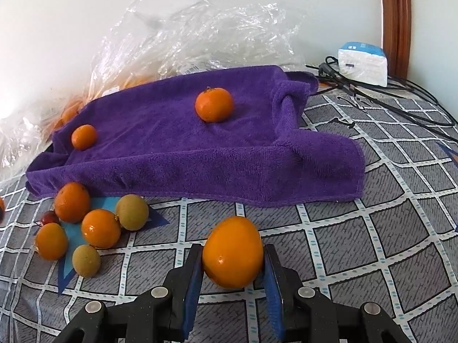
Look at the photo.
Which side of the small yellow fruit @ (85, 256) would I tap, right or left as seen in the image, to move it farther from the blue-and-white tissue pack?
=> right
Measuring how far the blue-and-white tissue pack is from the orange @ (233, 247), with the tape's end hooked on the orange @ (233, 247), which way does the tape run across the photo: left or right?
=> right
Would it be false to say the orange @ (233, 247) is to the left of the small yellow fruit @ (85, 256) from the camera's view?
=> yes
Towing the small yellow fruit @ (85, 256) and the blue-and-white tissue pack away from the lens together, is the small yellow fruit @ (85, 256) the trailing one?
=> yes
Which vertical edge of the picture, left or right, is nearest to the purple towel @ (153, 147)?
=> left
